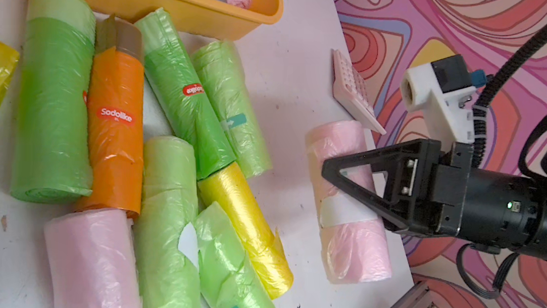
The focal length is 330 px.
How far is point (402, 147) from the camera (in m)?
0.274
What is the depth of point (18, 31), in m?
0.251
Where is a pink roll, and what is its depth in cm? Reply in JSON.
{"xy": [98, 307], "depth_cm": 20.0}
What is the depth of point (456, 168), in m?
0.249
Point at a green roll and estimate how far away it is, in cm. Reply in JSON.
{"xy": [233, 290], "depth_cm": 27.8}
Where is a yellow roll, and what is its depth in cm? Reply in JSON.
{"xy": [223, 189], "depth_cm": 30.9}
